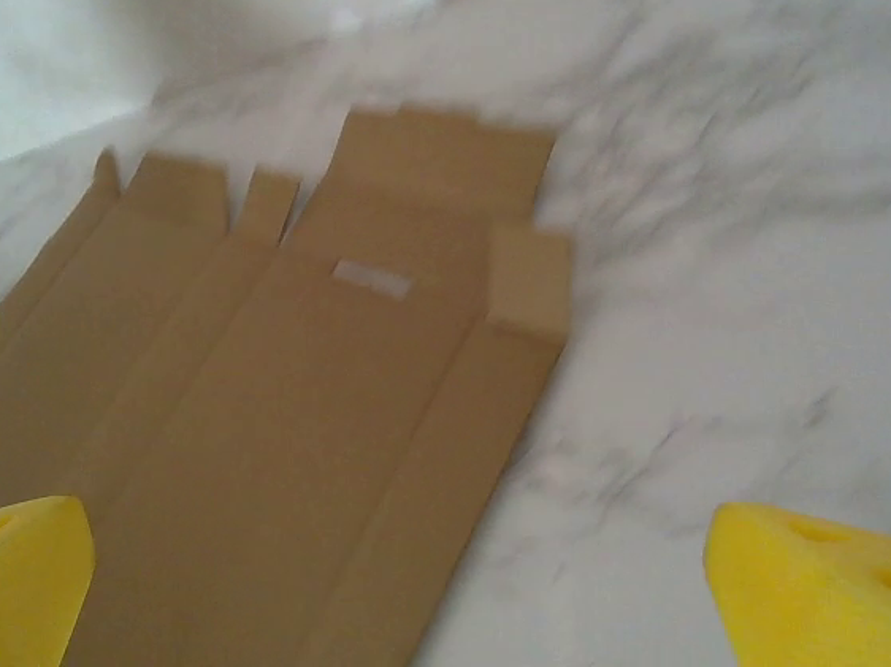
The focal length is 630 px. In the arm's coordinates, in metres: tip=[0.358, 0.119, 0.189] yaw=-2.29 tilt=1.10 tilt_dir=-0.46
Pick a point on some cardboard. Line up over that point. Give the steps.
Cardboard: pixel (284, 422)
Spot straight below the gripper: (614, 644)
Gap right in the image ≈ -0.154 m
Gap up in the image ≈ 0.110 m
Image right, in the arm's axes = (cos(yaw), sin(yaw)) = (cos(-2.29), sin(-2.29)) = (-0.659, -0.752)
Image up, in the arm's axes = (-sin(yaw), cos(yaw)) = (0.752, -0.659)
Move = gap right * image right + gap up * image up = -0.154 * (-0.659, -0.752) + 0.110 * (0.752, -0.659) = (0.184, 0.043) m
Goal = tip + move = (0.358, 0.119) + (0.184, 0.043) = (0.542, 0.162) m
Length of the move = sqrt(0.184^2 + 0.043^2) = 0.189 m
Lined up to begin with (within 0.02 m)? 0.189 >= 0.02, so no
